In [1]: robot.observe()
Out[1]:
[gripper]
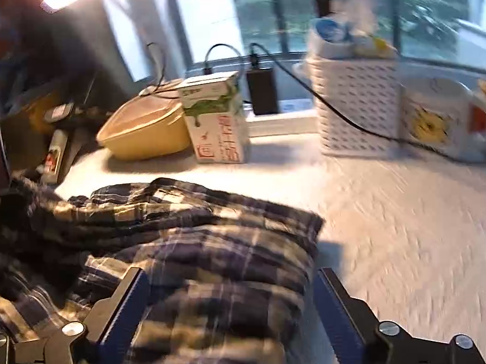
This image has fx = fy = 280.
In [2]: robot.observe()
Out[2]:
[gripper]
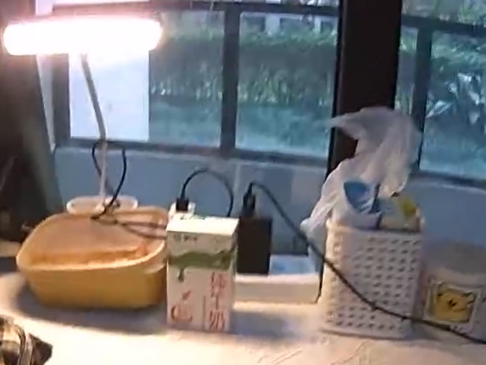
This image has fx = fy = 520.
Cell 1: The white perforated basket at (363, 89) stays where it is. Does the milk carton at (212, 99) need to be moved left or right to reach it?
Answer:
right
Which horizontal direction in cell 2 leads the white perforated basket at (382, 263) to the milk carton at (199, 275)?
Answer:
left
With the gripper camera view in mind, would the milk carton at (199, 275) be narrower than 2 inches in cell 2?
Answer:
no
